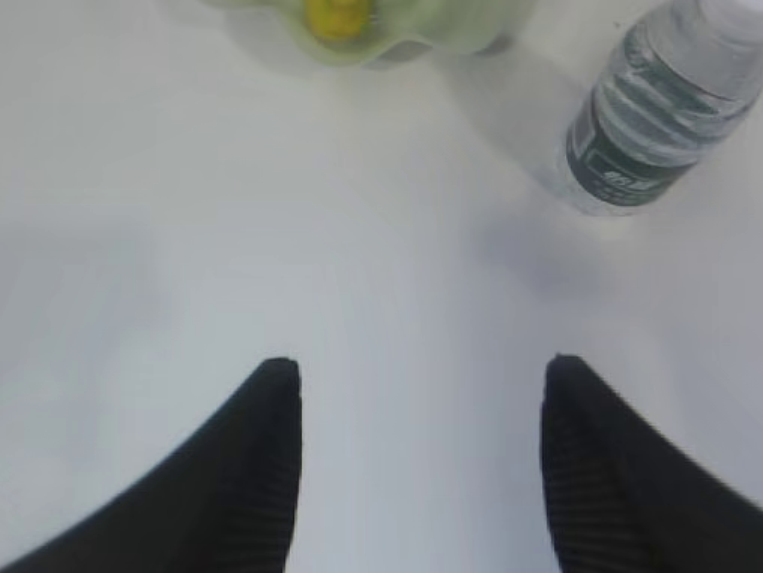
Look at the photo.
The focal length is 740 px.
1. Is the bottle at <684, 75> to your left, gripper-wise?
no
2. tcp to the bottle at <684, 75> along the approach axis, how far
about 0.177m
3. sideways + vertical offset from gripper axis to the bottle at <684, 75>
right 0.099m and up 0.022m
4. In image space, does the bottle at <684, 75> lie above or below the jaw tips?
above
